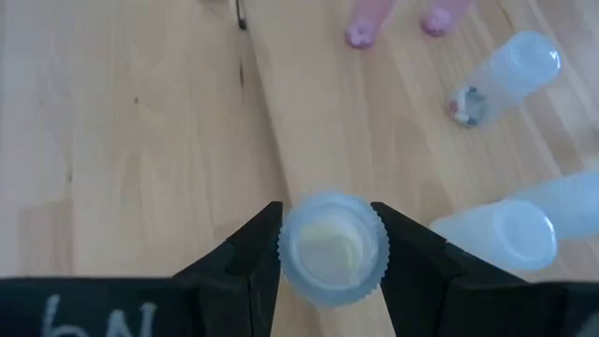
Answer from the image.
Would a 50 mm slot accommodate the whitish-capped bottle at 329,247 widthwise? yes
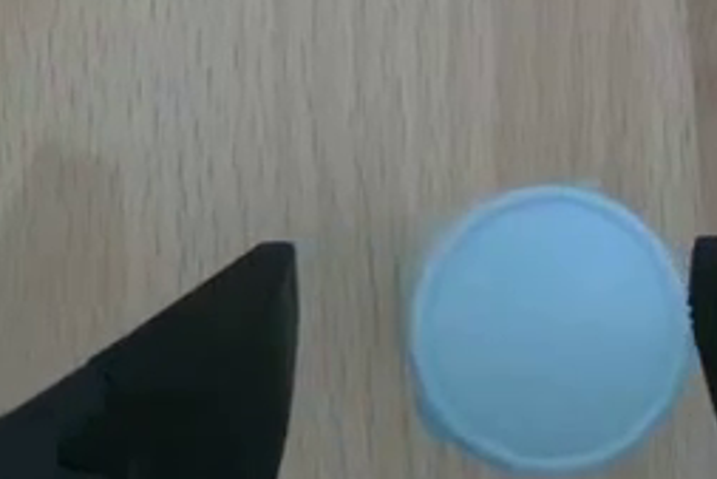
Would a 50 mm slot accommodate the round whitish cap at 551,327 widthwise? yes
